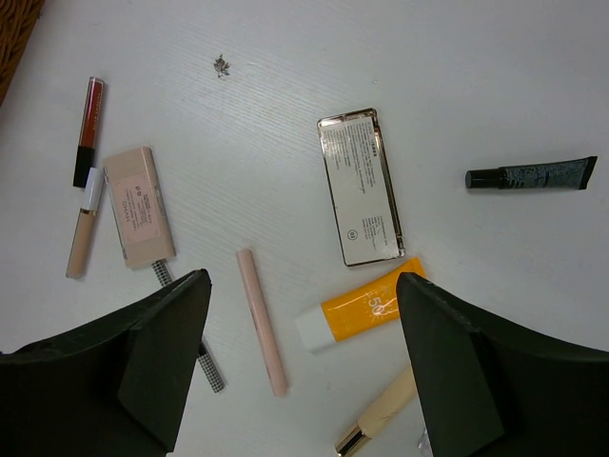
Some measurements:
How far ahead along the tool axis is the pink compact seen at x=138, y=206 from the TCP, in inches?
About 5.9 inches, forward only.
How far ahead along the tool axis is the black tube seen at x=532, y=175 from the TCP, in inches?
About 5.6 inches, forward only.
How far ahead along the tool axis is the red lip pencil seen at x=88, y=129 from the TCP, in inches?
About 8.3 inches, forward only.
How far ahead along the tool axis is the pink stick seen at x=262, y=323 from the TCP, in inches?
About 2.7 inches, forward only.
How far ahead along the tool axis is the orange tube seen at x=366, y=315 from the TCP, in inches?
About 2.5 inches, forward only.
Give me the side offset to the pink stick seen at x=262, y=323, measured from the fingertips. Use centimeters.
Should be 3.4 centimeters left.
